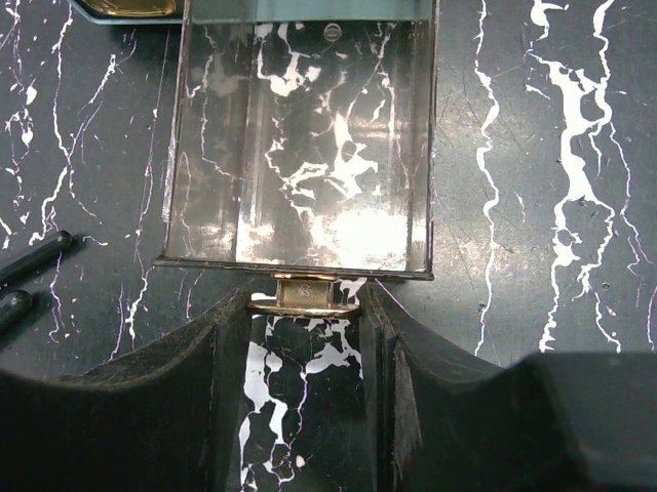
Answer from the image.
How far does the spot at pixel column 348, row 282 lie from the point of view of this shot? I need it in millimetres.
176 mm
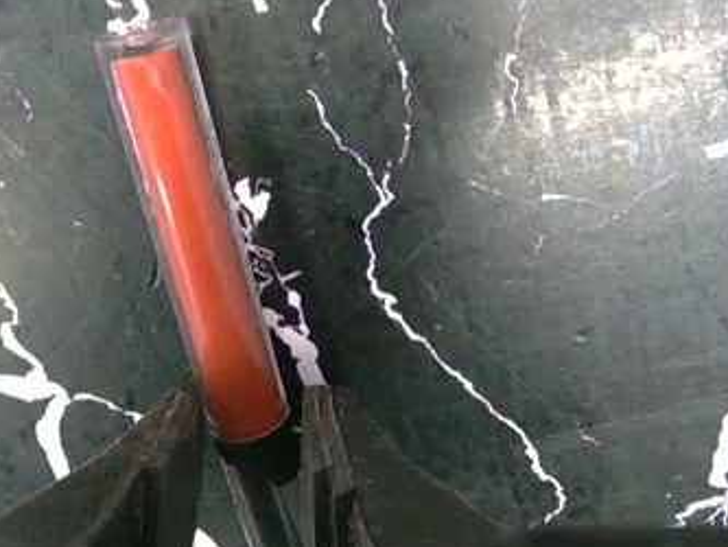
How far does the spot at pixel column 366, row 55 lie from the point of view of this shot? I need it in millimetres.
125 mm
